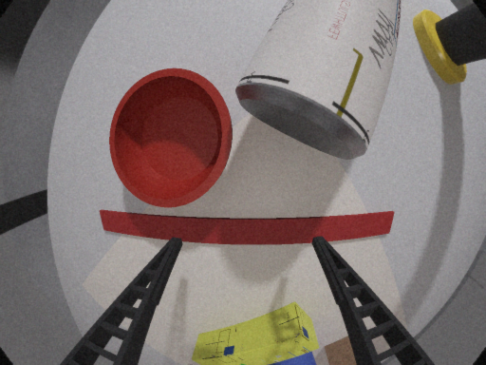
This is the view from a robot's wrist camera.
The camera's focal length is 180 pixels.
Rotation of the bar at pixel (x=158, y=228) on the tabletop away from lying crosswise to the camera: 1°
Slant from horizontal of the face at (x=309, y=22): 30°
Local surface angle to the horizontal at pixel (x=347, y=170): 2°
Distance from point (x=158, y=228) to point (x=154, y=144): 64 millimeters
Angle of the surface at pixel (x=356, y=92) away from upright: 76°
